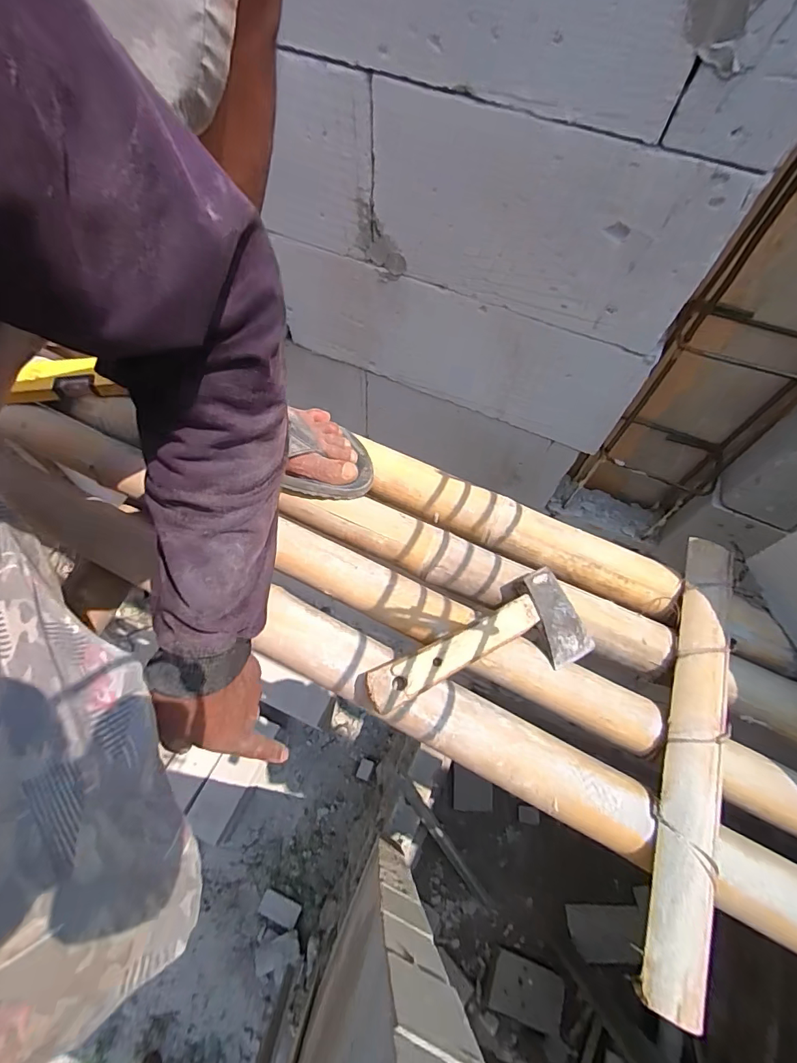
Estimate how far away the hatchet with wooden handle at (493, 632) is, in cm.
44.9
